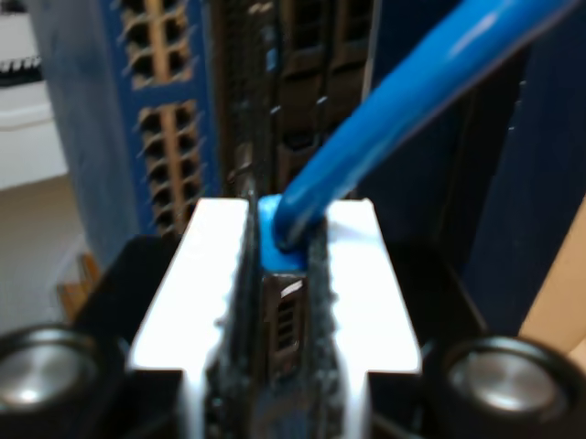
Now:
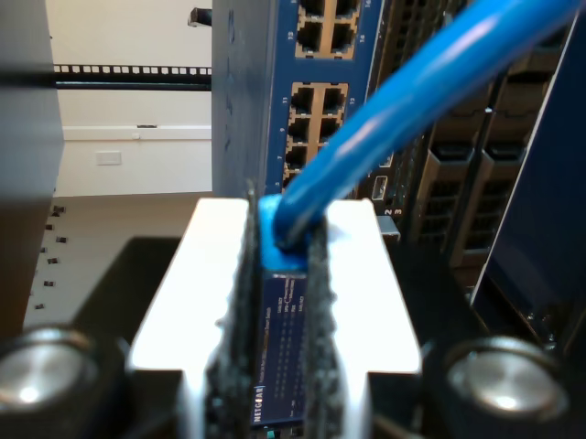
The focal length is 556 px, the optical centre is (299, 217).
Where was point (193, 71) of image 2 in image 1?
[19, 65]
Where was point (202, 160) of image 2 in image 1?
[46, 144]
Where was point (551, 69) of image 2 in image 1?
[362, 59]
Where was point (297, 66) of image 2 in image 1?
[138, 97]
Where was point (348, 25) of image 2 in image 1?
[178, 51]
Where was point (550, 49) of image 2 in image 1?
[361, 41]
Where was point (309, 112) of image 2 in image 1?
[161, 133]
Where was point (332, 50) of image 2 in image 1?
[170, 75]
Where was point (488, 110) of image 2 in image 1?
[321, 100]
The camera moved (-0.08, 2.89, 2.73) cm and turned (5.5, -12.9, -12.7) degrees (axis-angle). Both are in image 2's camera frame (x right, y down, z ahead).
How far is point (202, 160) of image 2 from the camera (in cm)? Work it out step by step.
Match in image 1: (46, 144)
Lens distortion: small
With the camera's turn undone = (46, 144) rotated by (-5.5, 12.9, 12.7) degrees = (201, 164)
Shift in y = 164 - 160 = 4 px, too small to triangulate
Estimated depth ≈ 380.0 cm
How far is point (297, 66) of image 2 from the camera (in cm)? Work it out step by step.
Match in image 1: (138, 97)
Lens distortion: small
With the camera's turn undone = (138, 97) rotated by (-5.5, 12.9, 12.7) degrees = (291, 137)
Shift in y = 137 - 66 = 71 px
Pixels from centre = 137 - 217 = -80 px
Depth = (focal length * move down - pixels from centre * move ahead) / shift = (556 * 2.89 - (-80) * 2.73) / 71 = (1606.84 - (-218.4)) / 71 = 1825.24 / 71 = 25.7 cm
